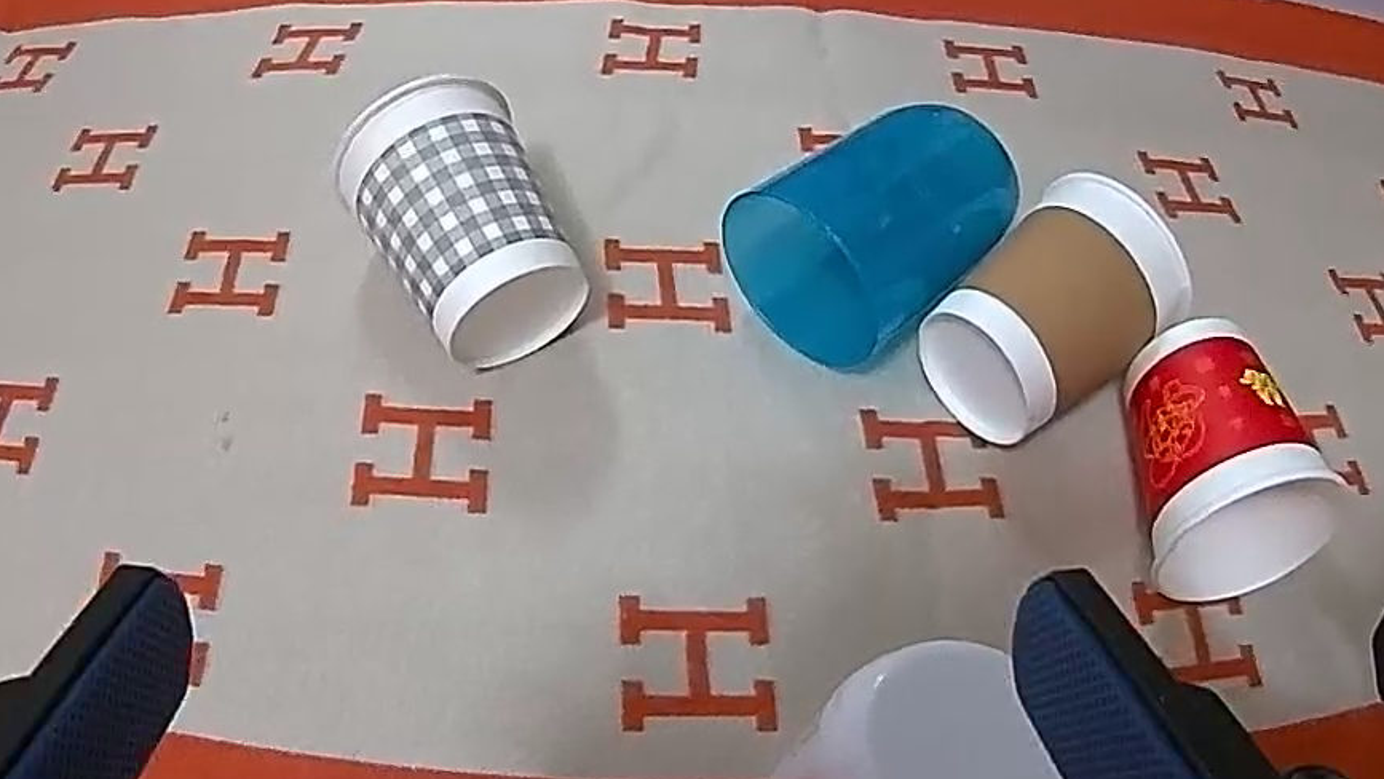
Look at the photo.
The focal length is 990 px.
[request] To crop the blue plastic cup at column 848, row 245 out of this picture while leaving the red paper cup at column 1237, row 497 in, which edge, left or right, should the crop come from?
[reply] left
[request] If the blue plastic cup at column 848, row 245 stays put and the red paper cup at column 1237, row 497 is nudged sideways toward it, is the red paper cup at column 1237, row 497 nudged left or right?
[reply] left
[request] If y increases upward from the bottom of the image, is the y of the red paper cup at column 1237, row 497 minus the y of the blue plastic cup at column 848, row 245 positive or negative?
[reply] negative
